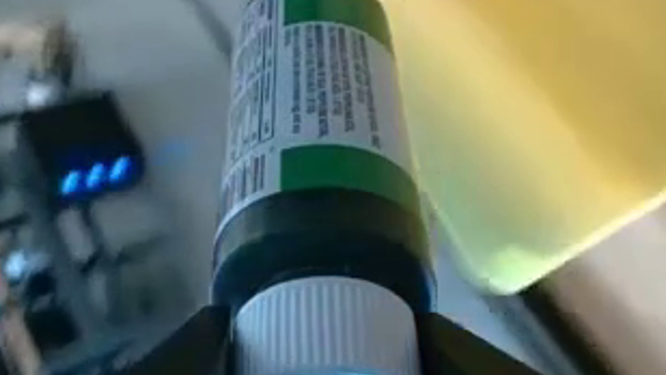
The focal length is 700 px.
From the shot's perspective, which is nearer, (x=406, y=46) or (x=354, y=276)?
(x=354, y=276)

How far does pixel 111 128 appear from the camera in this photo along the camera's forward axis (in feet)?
11.033

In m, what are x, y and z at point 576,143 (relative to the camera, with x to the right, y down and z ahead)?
(0.090, -0.016, 0.271)

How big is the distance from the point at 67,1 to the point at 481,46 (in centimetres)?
363.7

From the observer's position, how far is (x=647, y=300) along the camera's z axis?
0.887ft

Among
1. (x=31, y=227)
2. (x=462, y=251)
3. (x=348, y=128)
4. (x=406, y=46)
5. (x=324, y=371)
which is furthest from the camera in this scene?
(x=31, y=227)

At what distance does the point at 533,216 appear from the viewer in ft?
0.837

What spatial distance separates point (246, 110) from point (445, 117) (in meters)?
0.153

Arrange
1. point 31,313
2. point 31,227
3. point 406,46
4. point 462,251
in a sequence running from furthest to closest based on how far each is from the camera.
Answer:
1. point 31,227
2. point 31,313
3. point 406,46
4. point 462,251

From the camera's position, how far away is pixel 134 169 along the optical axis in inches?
133.38

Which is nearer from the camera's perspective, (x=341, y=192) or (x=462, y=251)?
(x=341, y=192)

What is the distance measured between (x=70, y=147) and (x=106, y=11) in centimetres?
65.5

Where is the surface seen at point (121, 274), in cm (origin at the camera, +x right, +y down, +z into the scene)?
(-111.6, 46.0, 358.6)

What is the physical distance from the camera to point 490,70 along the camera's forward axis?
0.928 ft

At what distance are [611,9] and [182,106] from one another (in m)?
2.607

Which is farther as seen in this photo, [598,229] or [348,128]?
[598,229]

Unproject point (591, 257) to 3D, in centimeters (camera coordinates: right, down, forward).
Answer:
(10.2, 2.8, 28.5)

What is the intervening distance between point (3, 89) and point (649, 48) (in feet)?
15.407

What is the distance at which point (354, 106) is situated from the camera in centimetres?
12.3

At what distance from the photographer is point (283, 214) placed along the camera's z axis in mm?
105

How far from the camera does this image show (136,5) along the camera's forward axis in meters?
2.811

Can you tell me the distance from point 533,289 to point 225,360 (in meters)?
0.244

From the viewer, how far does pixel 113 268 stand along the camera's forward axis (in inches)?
139.61
